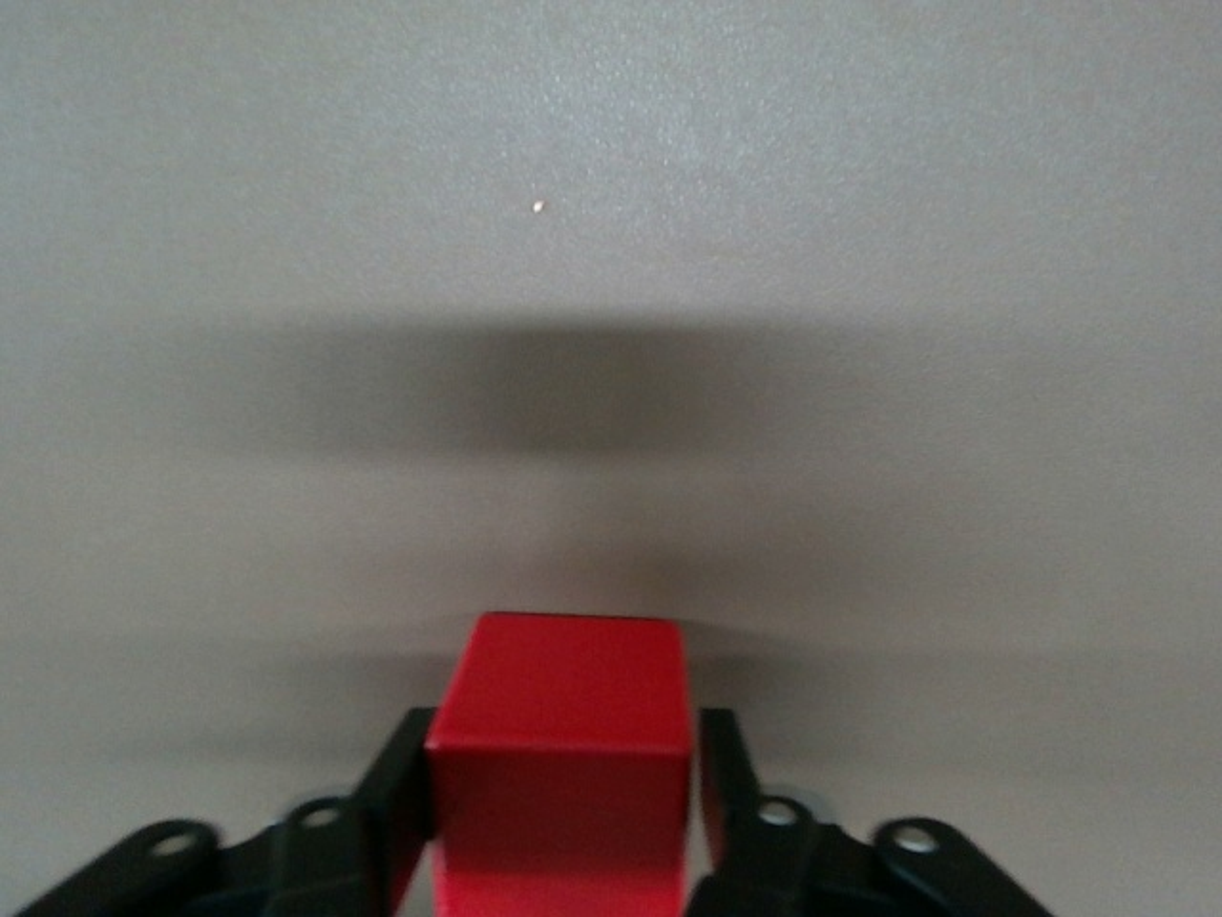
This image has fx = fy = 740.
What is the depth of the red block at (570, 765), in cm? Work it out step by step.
Actual size ≈ 4.6 cm
Endpoints: (430, 765), (688, 765)
Size in the image = 688 − 430 = 258 px
Distance from the camera = focal length × actual size / size in the image = 740 × 4.6 / 258 = 13.2 cm
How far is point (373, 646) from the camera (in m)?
0.18
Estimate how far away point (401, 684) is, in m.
0.18
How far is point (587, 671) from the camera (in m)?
0.15
